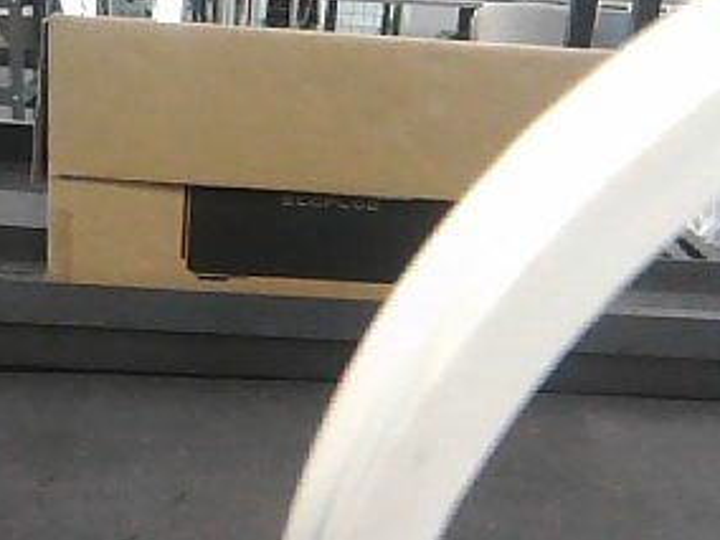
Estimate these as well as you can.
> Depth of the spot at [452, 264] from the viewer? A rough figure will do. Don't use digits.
Eighty-six millimetres.
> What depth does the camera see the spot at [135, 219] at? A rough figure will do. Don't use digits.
One thousand millimetres.
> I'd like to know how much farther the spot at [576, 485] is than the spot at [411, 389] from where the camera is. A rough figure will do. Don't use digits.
Eight hundred thirty-three millimetres.
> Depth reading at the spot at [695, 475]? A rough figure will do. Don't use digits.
Nine hundred forty-seven millimetres.
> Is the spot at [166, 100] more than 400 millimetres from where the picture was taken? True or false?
True.
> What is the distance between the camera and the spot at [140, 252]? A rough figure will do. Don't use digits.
One thousand eight millimetres.
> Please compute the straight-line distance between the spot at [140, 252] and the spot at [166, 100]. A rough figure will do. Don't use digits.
One hundred twenty-five millimetres.
